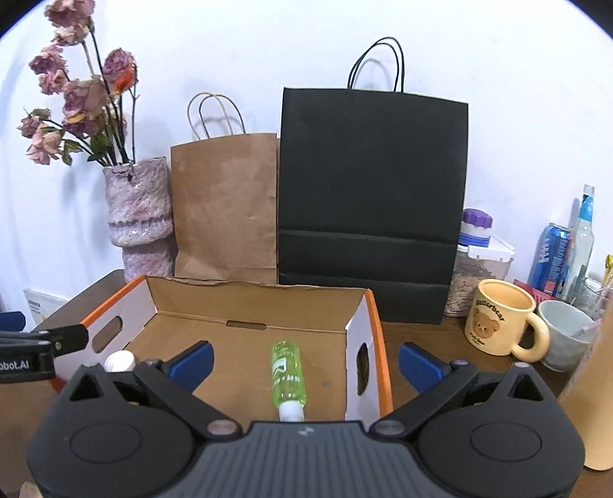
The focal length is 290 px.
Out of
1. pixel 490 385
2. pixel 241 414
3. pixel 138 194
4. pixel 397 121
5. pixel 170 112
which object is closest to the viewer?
pixel 490 385

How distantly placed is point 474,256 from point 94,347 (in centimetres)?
51.5

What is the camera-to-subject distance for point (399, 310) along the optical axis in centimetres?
40.4

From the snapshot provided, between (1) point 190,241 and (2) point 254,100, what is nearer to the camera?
(2) point 254,100

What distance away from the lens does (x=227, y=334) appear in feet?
1.22

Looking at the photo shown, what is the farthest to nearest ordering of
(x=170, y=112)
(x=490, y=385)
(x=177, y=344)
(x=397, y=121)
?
(x=170, y=112)
(x=177, y=344)
(x=397, y=121)
(x=490, y=385)

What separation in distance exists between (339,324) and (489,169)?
37.9 cm

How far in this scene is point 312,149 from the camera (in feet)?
1.13

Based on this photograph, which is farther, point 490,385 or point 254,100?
point 254,100

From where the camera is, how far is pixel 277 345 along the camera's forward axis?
31.1cm

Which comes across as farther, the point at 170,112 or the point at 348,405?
the point at 170,112

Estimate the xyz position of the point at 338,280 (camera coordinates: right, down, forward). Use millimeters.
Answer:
(43, 6, 405)

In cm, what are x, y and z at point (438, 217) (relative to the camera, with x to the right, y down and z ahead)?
(17.4, -7.8, 34.5)

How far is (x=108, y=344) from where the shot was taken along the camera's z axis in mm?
293

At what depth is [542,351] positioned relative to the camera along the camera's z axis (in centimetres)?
26.4

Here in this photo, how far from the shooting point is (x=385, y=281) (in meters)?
0.39

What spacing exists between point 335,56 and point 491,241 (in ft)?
1.32

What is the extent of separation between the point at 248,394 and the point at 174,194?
37.5cm

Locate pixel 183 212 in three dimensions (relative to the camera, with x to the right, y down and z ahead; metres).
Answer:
(-0.221, -0.115, 0.466)

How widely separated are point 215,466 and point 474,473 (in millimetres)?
49

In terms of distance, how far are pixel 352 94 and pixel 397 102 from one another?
5.8cm

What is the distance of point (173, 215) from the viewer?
0.48m

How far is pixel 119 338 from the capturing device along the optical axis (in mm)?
315
